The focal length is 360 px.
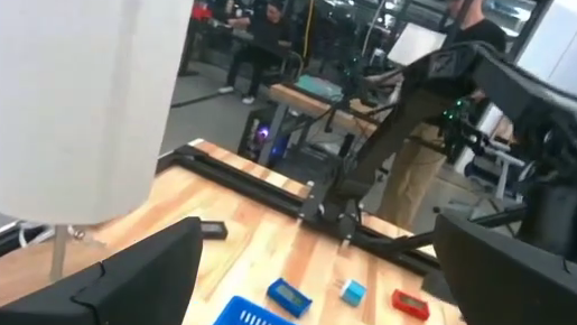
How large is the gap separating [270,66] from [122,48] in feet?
13.910

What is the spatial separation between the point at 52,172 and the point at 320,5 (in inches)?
175.38

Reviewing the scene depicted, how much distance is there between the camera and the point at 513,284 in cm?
7.4

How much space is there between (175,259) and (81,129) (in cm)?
23.2

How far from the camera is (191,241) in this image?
0.313 ft

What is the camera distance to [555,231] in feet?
0.987

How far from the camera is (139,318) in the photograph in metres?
0.071

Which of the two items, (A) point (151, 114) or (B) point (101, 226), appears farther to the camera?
(B) point (101, 226)

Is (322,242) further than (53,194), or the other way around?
(322,242)

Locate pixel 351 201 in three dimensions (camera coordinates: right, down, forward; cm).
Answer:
(13.6, 8.4, 78.6)

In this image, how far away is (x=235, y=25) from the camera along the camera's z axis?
14.507 ft

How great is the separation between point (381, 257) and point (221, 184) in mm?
387

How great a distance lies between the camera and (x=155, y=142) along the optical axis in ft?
1.114

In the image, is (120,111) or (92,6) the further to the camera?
(120,111)

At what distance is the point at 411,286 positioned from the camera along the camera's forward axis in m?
0.714

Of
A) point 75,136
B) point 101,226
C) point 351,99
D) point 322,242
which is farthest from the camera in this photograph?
point 351,99

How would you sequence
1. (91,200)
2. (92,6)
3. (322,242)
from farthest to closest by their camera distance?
(322,242) > (91,200) > (92,6)

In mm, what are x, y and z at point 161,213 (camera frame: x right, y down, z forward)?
(-227, 92, 653)

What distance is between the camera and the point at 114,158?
299mm

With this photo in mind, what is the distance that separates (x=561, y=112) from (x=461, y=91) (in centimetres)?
21.6

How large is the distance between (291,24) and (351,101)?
2.600 meters

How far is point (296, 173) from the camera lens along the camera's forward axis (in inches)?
104.99

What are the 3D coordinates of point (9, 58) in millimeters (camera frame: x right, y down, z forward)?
(-186, -69, 242)
